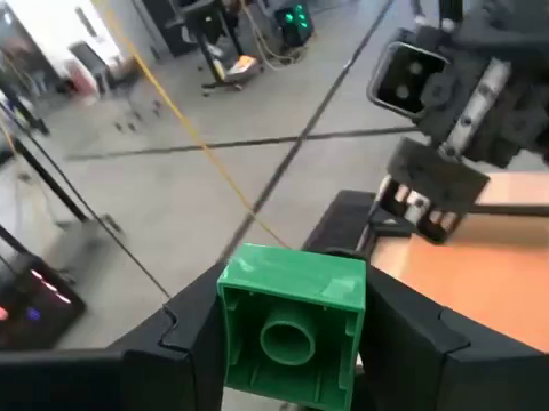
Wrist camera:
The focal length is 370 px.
Which of these is closer to the viewer: the spot at pixel (x=7, y=133) or the green block @ (x=292, y=319)? Reply in plain English. In the depth comparison of the spot at pixel (x=7, y=133) and the green block @ (x=292, y=319), the closer one is the green block @ (x=292, y=319).
I'm wondering how far the green block @ (x=292, y=319) is from the spot at pixel (x=512, y=187). No need to be exact. Reply in plain English. In the real scene, the spot at pixel (x=512, y=187) and the green block @ (x=292, y=319) are separated by 0.75 metres, point to point.
Guess how far the spot at pixel (x=222, y=104) is from the lens. No need to be exact. Reply in plain English. Looking through the camera, the spot at pixel (x=222, y=104) is about 4.40 metres away.
Let me check the distance from the spot at pixel (x=436, y=228) to the spot at pixel (x=498, y=185). No need to be exact. Reply in plain English. The distance from the spot at pixel (x=436, y=228) to the spot at pixel (x=498, y=185) is 0.54 metres.
Is the distance from the camera to the spot at pixel (x=436, y=228) smaller than the distance from the camera to the spot at pixel (x=112, y=135)? Yes or no? Yes
Which sits further from the lens, the spot at pixel (x=405, y=198) or the spot at pixel (x=498, y=185)? Reply in plain English. Comparing the spot at pixel (x=405, y=198) and the spot at pixel (x=498, y=185), the more distant object is the spot at pixel (x=498, y=185).
Please verify whether the lens is less than 0.5 metres from the spot at pixel (x=512, y=187). Yes or no? No
